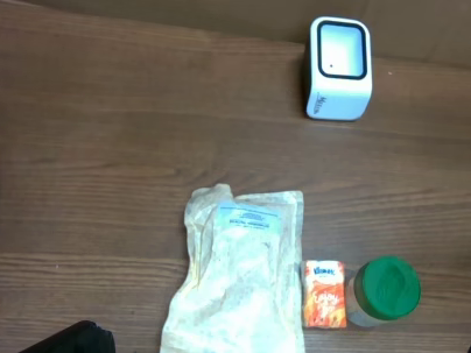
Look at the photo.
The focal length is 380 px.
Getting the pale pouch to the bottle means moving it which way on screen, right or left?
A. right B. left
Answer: A
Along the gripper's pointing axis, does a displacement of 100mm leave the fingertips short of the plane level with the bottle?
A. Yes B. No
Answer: A
